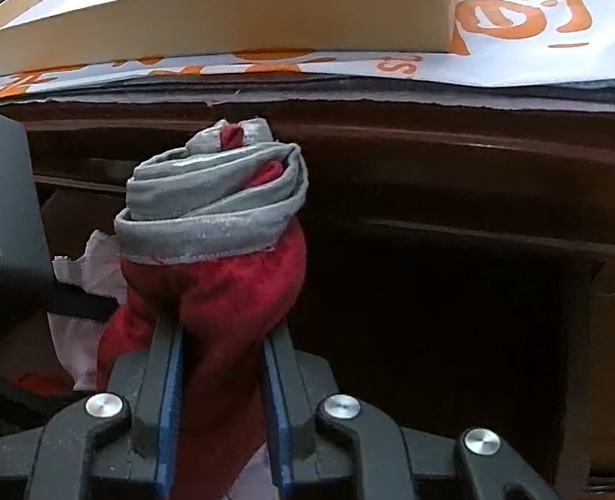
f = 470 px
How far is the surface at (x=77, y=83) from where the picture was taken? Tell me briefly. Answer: I'd say 165 millimeters.
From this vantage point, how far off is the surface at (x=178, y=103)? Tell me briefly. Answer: About 152 millimeters from the camera.
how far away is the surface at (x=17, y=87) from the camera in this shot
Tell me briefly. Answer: Approximately 182 millimeters.
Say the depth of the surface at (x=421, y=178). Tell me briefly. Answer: Its depth is about 137 millimeters.
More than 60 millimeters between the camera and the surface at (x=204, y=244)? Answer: yes
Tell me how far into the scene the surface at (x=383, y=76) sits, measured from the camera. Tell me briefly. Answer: Its depth is about 126 millimeters.
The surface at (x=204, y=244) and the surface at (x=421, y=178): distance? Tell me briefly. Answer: approx 70 millimeters
